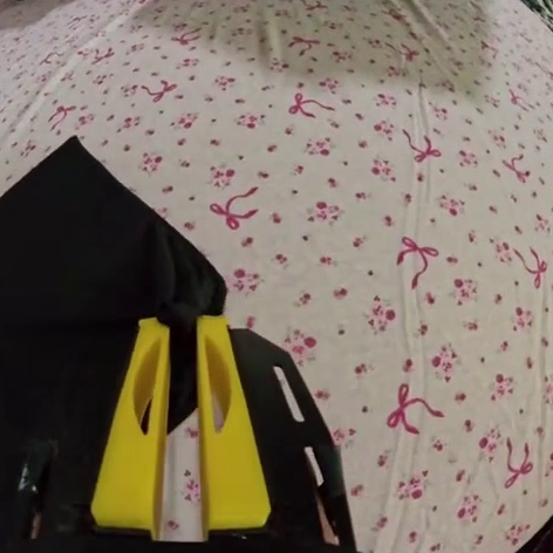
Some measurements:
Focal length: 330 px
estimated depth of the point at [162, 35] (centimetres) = 27.2
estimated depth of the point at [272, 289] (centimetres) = 18.2
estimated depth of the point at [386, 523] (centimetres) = 14.2
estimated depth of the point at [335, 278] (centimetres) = 18.6
